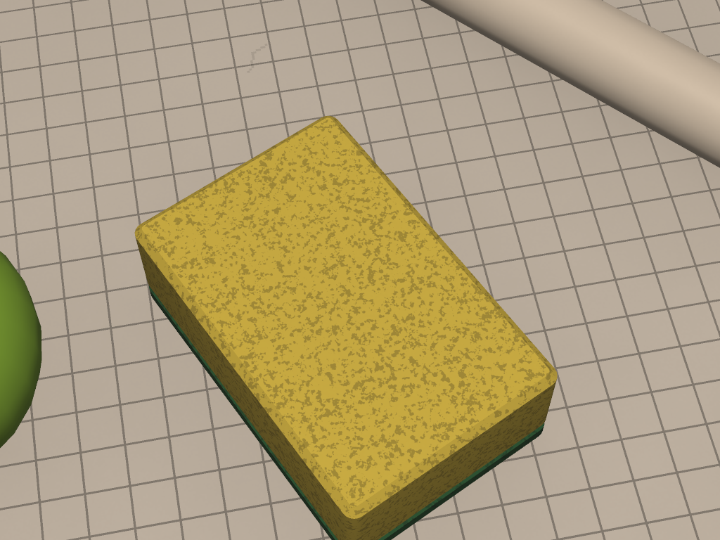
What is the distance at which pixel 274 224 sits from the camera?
35.7cm

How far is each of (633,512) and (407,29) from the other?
0.159 m

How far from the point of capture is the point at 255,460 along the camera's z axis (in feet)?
1.190

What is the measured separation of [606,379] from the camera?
1.226ft

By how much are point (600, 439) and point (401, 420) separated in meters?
0.062

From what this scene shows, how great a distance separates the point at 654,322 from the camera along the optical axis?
15.02 inches

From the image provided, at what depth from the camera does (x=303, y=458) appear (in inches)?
12.94

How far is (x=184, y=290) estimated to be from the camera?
0.348 meters

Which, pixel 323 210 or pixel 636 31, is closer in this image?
pixel 323 210

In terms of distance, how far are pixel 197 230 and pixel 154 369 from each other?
4.2 cm

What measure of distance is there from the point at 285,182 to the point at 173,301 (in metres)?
0.041

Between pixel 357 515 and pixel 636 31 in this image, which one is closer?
pixel 357 515

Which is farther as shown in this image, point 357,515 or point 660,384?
point 660,384

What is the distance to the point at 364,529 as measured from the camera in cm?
33.1

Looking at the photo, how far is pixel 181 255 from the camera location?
0.353 meters

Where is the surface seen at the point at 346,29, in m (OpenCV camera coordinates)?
(-0.004, -0.071, 0.430)

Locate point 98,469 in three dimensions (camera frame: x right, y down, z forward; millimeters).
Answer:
(-65, 50, 362)

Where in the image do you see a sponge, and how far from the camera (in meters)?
(345, 332), 0.342 meters
